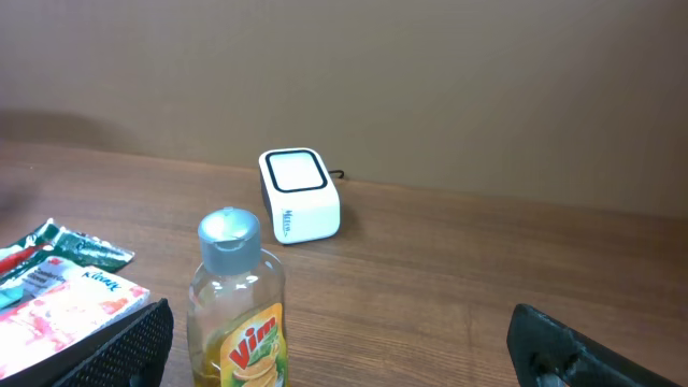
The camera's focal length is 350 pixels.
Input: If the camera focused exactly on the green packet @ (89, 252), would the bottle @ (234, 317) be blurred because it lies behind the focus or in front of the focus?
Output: in front of the focus
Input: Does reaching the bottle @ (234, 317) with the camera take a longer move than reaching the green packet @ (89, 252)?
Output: no
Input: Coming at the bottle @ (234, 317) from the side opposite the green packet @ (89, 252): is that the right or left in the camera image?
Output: right
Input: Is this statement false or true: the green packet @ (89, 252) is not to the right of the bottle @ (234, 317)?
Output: true
